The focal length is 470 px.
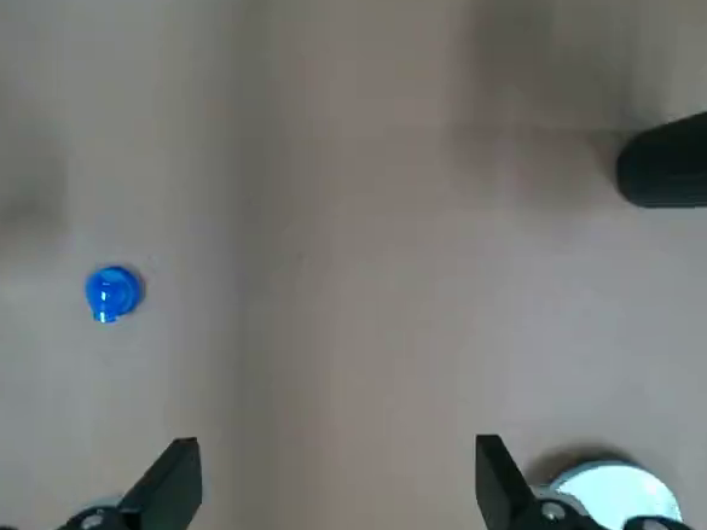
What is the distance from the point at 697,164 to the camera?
417 mm

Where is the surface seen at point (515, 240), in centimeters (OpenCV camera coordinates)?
(20.6, -3.1, 58.8)

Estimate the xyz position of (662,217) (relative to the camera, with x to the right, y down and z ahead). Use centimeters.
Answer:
(39.3, -6.0, 58.0)

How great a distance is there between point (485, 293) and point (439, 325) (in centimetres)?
7.1

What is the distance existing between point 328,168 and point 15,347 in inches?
18.54

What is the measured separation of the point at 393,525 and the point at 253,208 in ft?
1.53

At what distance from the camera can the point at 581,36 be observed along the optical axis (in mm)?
563

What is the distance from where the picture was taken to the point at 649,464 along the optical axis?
61.0cm

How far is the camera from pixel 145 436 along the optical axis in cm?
62.5

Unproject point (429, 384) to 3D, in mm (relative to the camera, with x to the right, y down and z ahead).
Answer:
(100, 157, 608)

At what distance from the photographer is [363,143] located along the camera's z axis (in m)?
0.58

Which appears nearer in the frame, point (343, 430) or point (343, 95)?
point (343, 95)

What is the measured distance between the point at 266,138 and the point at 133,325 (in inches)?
11.66

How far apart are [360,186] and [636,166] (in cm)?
32.3

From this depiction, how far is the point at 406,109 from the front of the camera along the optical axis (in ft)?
1.89

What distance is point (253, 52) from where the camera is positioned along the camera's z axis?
57.6cm

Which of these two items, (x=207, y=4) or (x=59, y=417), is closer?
(x=207, y=4)

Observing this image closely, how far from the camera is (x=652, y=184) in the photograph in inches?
19.75

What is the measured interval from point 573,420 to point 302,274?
1.338ft

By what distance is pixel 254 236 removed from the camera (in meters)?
0.60
